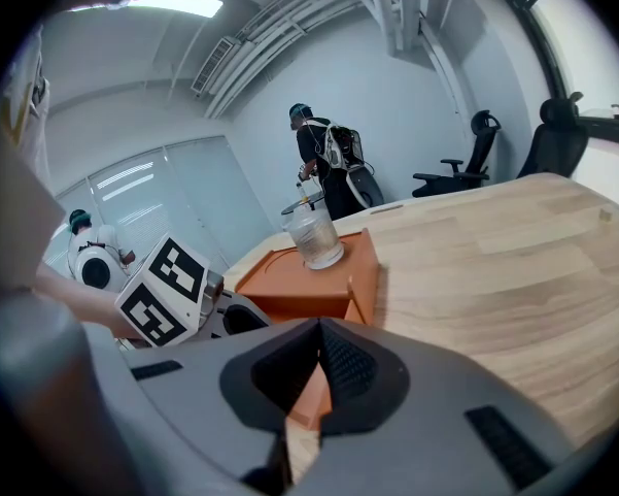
Q1. How far does the camera sit from the box @ (317, 277) (cm)? A rough figure will do. Leave out the unit.
A1. 22

Q2. Between the box @ (317, 277) and the spot at (268, 130), what's the distance (cm)? A rough figure will do. Leave out the unit.
A2. 272

Q3. Looking at this photo, what's the depth of the spot at (383, 351) (cm)? A rough figure will do. Leave out the unit.
A3. 6

